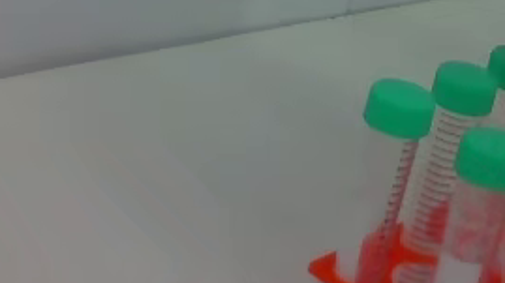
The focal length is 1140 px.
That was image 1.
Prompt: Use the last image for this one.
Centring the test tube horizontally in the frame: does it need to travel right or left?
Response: left

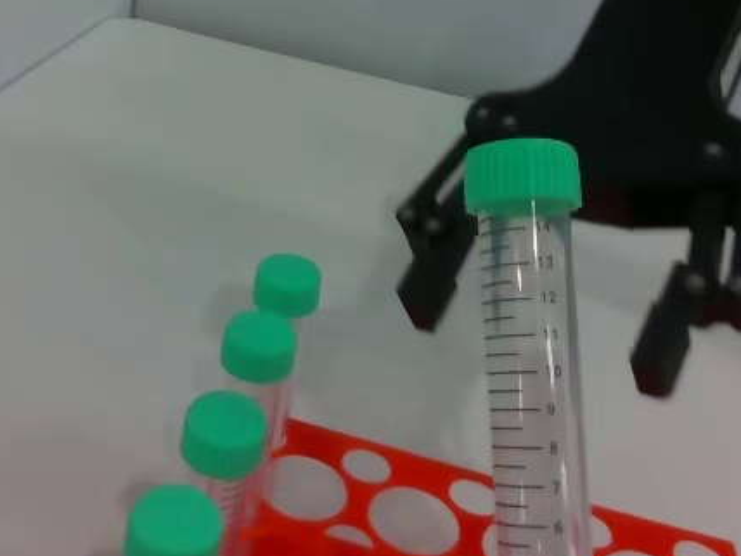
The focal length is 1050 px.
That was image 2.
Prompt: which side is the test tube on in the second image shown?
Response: left

